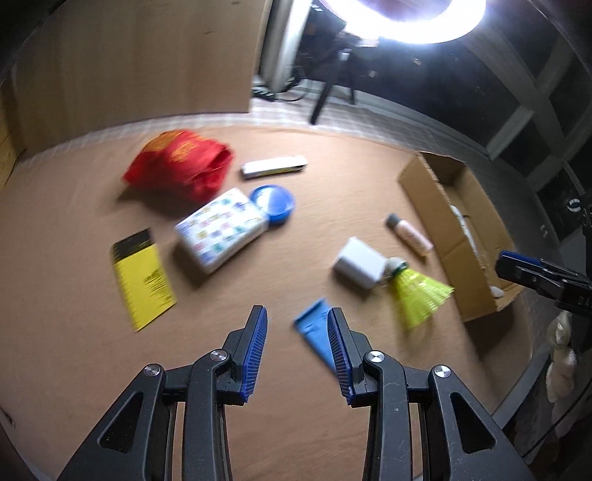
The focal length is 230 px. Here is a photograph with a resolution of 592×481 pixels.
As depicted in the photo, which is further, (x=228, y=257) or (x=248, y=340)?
(x=228, y=257)

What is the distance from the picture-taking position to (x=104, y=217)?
0.198 m

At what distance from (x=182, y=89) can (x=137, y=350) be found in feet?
1.213

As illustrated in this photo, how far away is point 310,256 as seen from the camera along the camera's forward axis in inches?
9.30

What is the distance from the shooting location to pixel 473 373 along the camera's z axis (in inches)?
8.16

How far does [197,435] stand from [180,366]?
15.4 centimetres

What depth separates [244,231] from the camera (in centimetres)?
20.7

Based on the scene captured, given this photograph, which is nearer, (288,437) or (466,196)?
(288,437)

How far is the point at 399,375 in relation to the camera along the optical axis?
0.223 ft

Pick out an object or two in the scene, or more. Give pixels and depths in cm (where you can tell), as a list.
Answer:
- yellow shuttlecock [418,291]: 20.9 cm
- small pink bottle [409,235]: 26.8 cm
- blue round lid [274,202]: 24.2 cm
- brown table [74,352]
- open cardboard box [420,192]: 30.2 cm

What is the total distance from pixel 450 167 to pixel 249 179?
14.63 inches

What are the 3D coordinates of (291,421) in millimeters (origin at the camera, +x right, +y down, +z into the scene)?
(-5, 141, 149)

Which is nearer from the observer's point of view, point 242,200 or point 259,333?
point 259,333

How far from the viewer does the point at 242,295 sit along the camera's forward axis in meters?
0.201

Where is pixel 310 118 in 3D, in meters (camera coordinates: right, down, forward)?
(0.024, -0.239, 0.362)

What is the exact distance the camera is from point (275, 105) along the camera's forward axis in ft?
1.219

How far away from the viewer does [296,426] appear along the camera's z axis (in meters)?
0.147

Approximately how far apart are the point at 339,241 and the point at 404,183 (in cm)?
17.7
